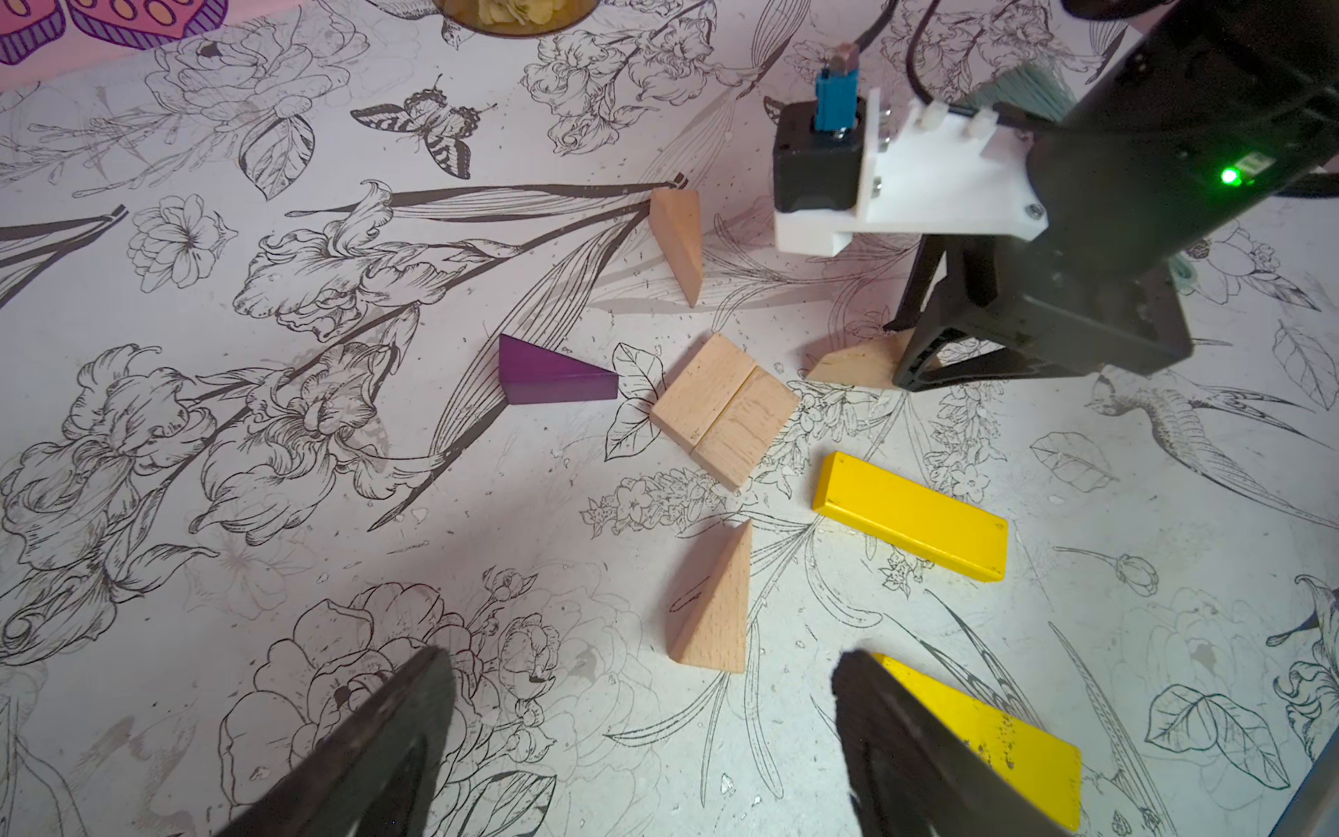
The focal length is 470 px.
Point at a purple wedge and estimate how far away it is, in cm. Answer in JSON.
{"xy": [551, 369], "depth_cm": 23.2}
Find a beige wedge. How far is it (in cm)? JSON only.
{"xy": [715, 600], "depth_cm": 19.9}
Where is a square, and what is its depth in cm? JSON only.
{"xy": [734, 413], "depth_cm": 24.7}
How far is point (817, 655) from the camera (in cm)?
22.2
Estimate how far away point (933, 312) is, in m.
0.20
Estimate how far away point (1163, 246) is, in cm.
15.1
